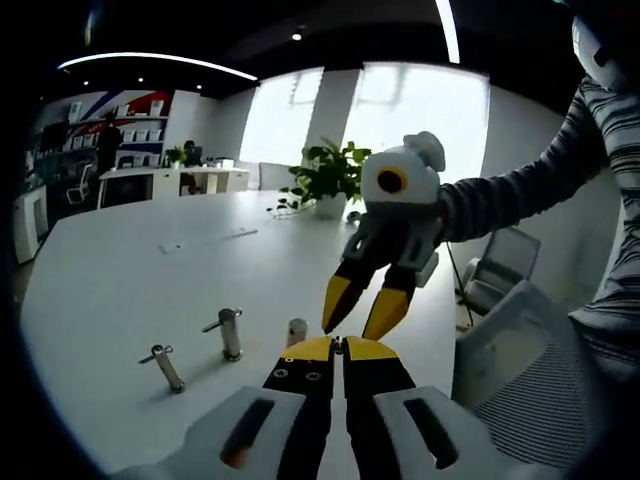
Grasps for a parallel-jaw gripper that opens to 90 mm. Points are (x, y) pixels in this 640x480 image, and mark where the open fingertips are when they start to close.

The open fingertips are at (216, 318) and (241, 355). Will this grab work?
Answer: Yes

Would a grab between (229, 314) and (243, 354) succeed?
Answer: Yes

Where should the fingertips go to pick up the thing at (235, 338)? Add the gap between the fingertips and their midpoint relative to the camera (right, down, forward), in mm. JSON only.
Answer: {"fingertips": [[190, 343], [259, 329]], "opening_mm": 83, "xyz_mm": [-116, 99, 191]}

